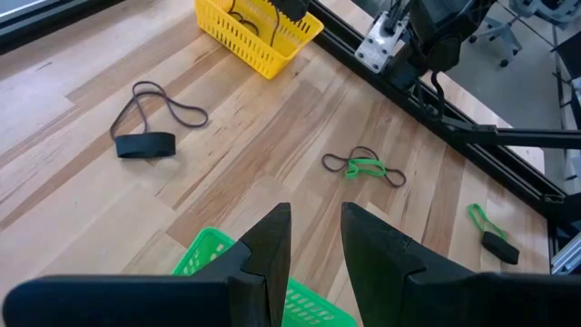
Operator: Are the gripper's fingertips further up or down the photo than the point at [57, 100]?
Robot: Down.
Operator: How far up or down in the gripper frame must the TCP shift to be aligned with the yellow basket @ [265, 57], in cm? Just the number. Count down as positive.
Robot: -5.7
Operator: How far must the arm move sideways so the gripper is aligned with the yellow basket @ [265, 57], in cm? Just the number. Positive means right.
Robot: -4.6
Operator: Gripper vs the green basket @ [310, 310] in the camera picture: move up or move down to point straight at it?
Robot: down
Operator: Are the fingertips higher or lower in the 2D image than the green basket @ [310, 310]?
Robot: Higher.
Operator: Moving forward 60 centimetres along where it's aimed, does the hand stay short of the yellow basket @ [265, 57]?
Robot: Nope.
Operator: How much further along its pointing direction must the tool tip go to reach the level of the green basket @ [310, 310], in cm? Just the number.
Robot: 10.3
